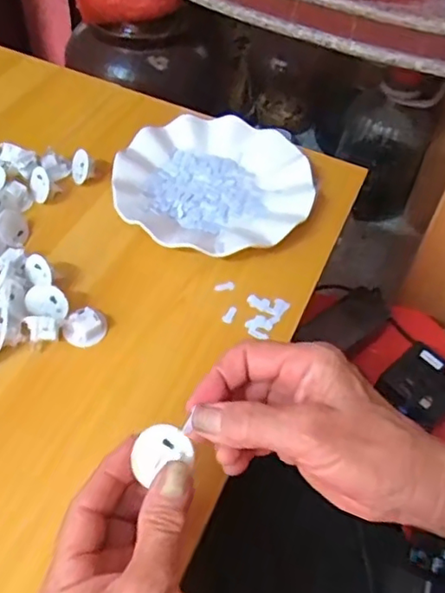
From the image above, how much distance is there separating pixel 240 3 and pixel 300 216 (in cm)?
35.4

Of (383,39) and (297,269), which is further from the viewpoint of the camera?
(383,39)

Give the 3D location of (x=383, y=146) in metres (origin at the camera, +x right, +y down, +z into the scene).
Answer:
(0.294, -0.276, 1.070)

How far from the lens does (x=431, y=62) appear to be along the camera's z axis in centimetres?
66.1

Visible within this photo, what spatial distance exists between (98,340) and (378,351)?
0.407m

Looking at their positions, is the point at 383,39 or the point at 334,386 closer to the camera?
the point at 334,386

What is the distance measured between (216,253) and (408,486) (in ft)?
0.846

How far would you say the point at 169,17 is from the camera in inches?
39.28

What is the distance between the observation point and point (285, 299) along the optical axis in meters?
0.491

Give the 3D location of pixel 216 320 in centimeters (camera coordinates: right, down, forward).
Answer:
(-0.5, 1.8, 47.9)

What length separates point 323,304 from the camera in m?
0.772

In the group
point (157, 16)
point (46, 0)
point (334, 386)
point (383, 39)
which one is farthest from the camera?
point (46, 0)

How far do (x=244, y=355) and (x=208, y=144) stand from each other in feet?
1.066

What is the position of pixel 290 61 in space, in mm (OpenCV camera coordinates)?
(142, -490, 1198)

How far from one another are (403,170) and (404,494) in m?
0.915

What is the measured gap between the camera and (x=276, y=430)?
29.6 cm

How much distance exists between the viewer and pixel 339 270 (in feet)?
3.507

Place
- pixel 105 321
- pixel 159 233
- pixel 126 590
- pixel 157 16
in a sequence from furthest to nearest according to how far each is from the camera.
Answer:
pixel 157 16, pixel 159 233, pixel 105 321, pixel 126 590

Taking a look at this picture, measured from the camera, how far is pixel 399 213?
1180 millimetres

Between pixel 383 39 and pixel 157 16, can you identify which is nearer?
pixel 383 39

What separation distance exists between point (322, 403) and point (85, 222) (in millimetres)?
299

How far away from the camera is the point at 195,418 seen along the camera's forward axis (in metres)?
0.315

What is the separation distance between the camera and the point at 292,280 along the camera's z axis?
0.495 m
